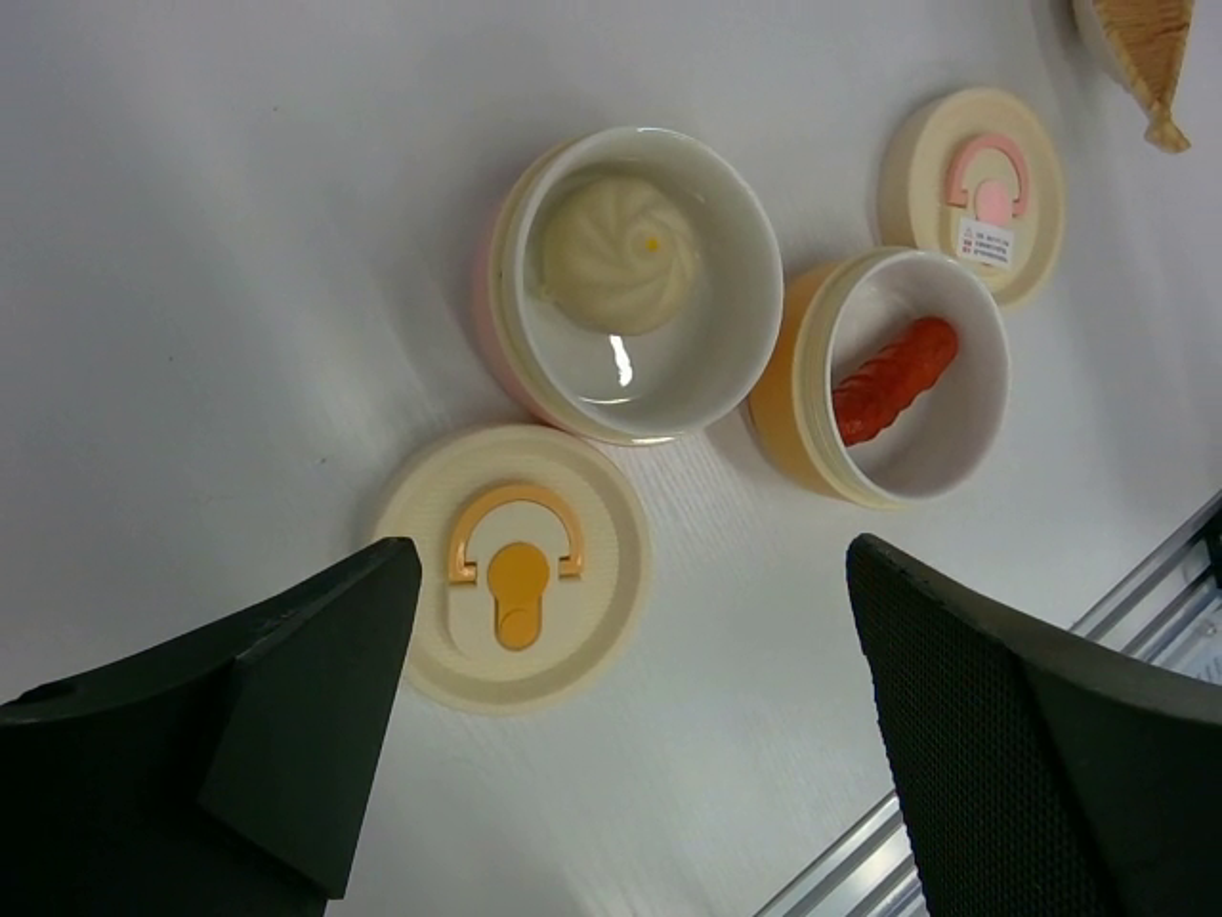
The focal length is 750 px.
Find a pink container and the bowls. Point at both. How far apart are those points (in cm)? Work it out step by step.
Pink container: pixel (650, 383), depth ≈ 31.2 cm
Bowls: pixel (642, 138), depth ≈ 26.0 cm
Difference across the image ≈ 8.1 cm
Depth difference = 31.2 - 26.0 = 5.2 cm
Distance = √(difference across the image² + depth difference²) = √(8.1² + 5.2²) = 9.6 cm
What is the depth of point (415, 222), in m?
0.28
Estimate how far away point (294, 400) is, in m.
0.27
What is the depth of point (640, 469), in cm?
32.6
